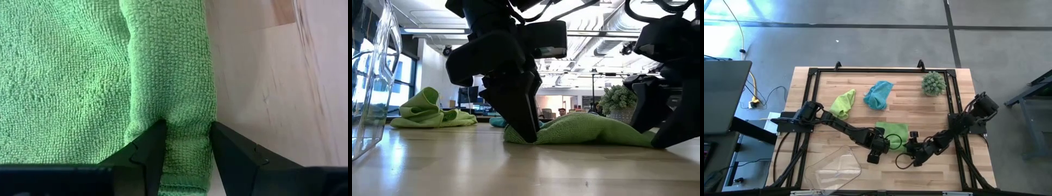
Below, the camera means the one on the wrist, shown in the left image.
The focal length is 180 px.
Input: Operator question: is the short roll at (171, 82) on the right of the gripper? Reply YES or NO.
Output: NO
